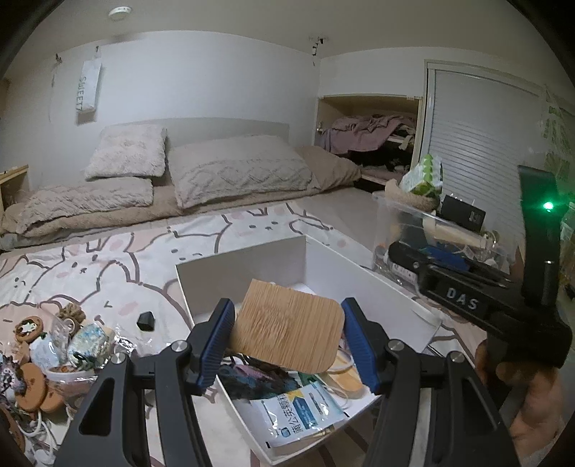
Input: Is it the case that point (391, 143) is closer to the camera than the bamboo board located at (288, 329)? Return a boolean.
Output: False
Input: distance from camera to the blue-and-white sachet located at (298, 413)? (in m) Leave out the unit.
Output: 0.195
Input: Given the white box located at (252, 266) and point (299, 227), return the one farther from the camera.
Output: point (299, 227)
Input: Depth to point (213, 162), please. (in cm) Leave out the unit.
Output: 86.9
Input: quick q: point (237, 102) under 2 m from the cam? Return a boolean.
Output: True
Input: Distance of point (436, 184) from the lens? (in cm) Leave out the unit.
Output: 37.5
